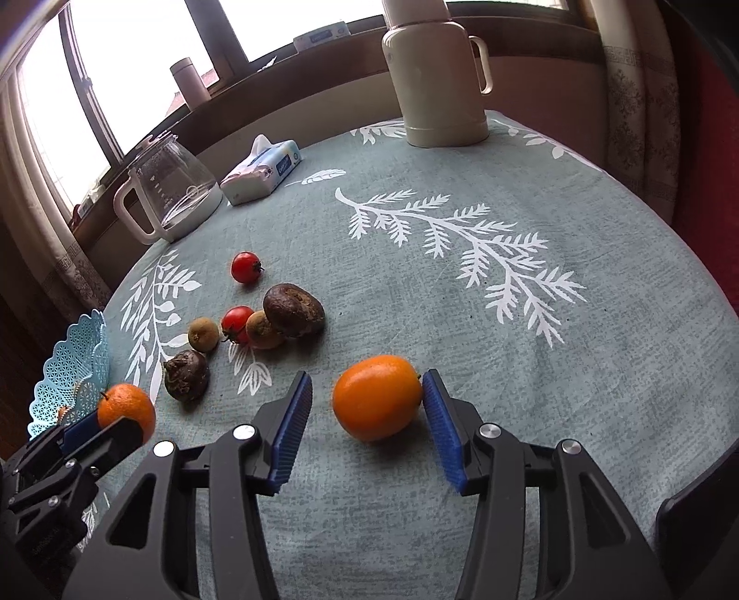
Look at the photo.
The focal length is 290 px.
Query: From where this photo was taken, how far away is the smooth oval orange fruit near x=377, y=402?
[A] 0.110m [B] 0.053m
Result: A
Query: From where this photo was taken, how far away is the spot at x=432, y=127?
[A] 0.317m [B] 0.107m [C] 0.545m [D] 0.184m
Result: A
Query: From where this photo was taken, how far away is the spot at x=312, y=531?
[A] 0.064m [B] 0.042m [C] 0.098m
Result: C
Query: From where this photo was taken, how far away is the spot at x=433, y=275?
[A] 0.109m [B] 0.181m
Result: B
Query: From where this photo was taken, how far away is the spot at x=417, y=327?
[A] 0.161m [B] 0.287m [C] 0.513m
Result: A
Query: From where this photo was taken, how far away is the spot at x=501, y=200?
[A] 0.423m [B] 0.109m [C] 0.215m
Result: C
